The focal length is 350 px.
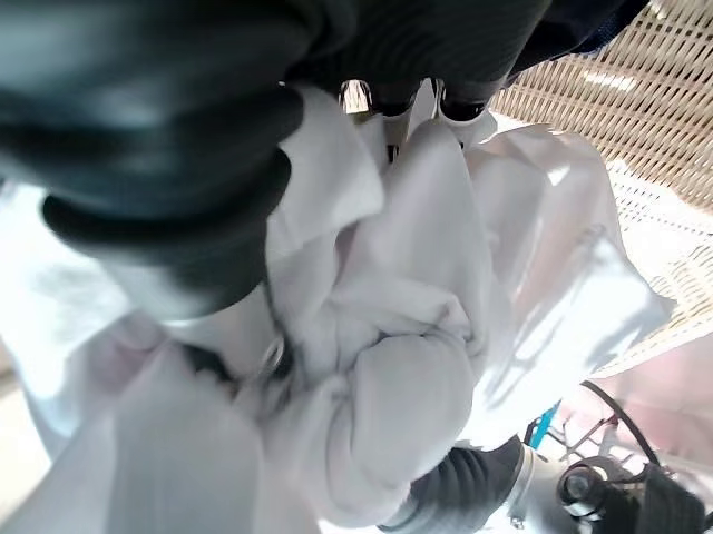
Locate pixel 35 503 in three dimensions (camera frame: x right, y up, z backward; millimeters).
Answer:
(-64, -46, -73)

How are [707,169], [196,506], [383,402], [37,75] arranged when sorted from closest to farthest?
[37,75], [196,506], [383,402], [707,169]

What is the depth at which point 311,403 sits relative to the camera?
97 millimetres

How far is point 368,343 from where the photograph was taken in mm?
104

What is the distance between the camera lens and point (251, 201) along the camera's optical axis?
0.208 feet

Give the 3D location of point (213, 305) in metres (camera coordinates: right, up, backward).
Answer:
(-0.027, -0.005, -0.076)

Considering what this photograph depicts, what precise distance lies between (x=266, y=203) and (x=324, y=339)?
0.152ft

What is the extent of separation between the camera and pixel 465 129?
0.12 meters

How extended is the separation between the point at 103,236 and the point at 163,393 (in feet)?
0.12

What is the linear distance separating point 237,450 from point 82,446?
0.03 metres

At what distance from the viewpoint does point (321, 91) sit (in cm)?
8.8

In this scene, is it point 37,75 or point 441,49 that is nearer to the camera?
point 37,75

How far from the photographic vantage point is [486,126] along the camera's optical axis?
4.92 inches

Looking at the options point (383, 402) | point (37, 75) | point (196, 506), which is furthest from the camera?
point (383, 402)

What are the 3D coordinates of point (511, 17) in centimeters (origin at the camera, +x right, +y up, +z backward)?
(3.6, 5.6, -7.3)

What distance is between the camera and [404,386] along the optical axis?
100mm

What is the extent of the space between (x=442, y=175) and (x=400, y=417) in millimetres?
70

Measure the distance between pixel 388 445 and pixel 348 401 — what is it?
16 millimetres

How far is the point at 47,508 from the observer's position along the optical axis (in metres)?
0.07

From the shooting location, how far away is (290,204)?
87 mm

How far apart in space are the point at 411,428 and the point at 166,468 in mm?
62

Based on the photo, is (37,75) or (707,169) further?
(707,169)

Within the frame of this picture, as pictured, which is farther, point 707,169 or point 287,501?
point 707,169
